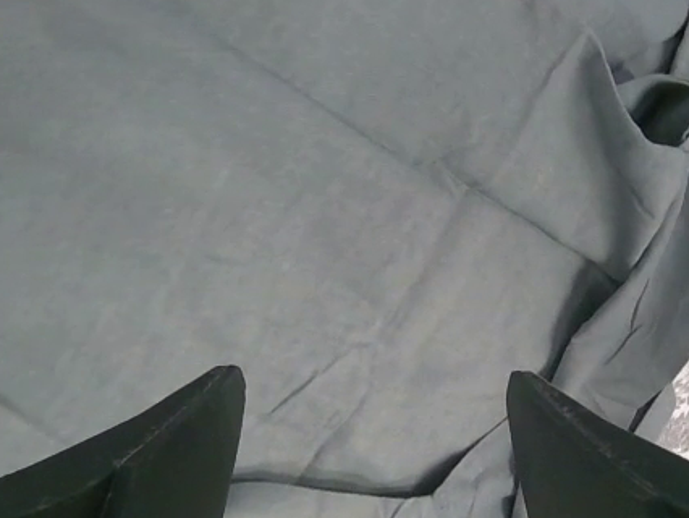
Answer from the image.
the surface at <70, 285> depth ... 23.5 centimetres.
shallower of the surface at <70, 169> and the surface at <673, 263> ... The surface at <70, 169>.
distance from camera to the surface at <539, 18> ... 29.8 centimetres.
the surface at <275, 405> or the surface at <38, 253> in front ... The surface at <38, 253>.
range to the surface at <287, 390> ... 30.5 centimetres.
distance between the surface at <275, 405> and the surface at <673, 263> ... 24.8 centimetres.
